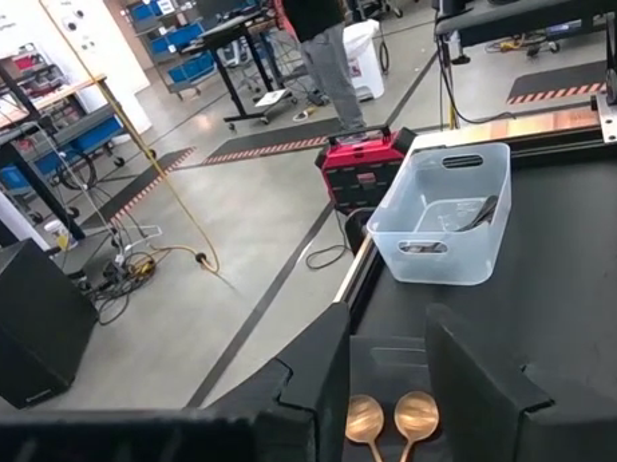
the gold spoon located at (418, 417) from gripper fingertips = 11.0 inches
